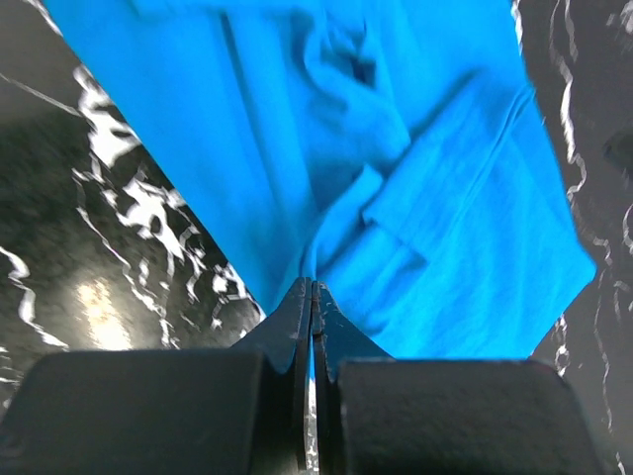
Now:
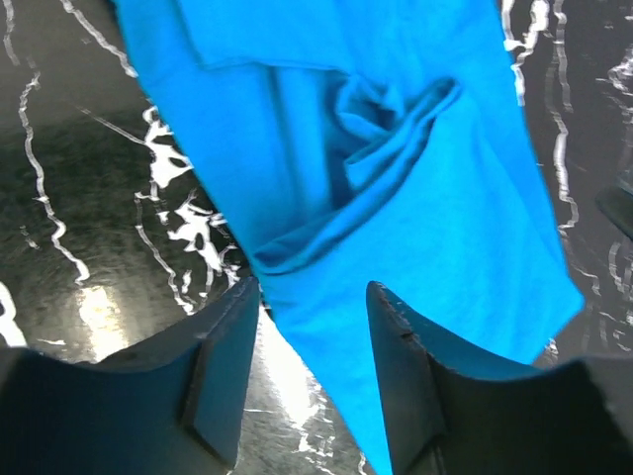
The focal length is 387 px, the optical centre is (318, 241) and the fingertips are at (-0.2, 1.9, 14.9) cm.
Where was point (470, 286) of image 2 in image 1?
[474, 264]
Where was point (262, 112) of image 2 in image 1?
[218, 69]
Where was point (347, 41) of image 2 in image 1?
out of view
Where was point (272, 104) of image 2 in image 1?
[230, 60]
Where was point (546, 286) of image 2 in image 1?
[556, 257]
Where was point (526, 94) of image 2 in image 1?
[524, 36]
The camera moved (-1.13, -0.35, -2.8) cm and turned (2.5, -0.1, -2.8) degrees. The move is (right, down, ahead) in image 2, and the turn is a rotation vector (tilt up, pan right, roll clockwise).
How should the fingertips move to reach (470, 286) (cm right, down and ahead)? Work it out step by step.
Match in image 1: (474, 264)
Lens distortion: small
Without the rotation = (474, 264) rotated by (-2.5, 0.1, 2.8) degrees = (474, 289)
Shift in x = 474 − 470 = 4 px, too small to triangulate
Depth by eye ≈ 23.1 cm
Right of the camera = (x − centre x) × depth ÷ focal length = (470 − 318) × 23.1 ÷ 387 = 9.1 cm
Down from the camera = (y − centre y) × depth ÷ focal length = (286 − 241) × 23.1 ÷ 387 = 2.7 cm
From the fingertips = (right, down, depth) − fingertips = (9.1, 2.7, 23.1) − (-0.2, 1.9, 14.9) = (9.3, 0.8, 8.2) cm
Between the fingers? no
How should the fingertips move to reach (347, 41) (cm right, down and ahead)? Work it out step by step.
Match in image 1: out of view, so can't triangulate
Depth by eye ≈ 20.6 cm
Right of the camera = (x − centre x) × depth ÷ focal length = (347 − 318) × 20.6 ÷ 387 = 1.5 cm
Down from the camera = (y − centre y) × depth ÷ focal length = (41 − 241) × 20.6 ÷ 387 = -10.6 cm
From the fingertips = (right, down, depth) − fingertips = (1.5, -10.6, 20.6) − (-0.2, 1.9, 14.9) = (1.7, -12.5, 5.7) cm
Between the fingers? no
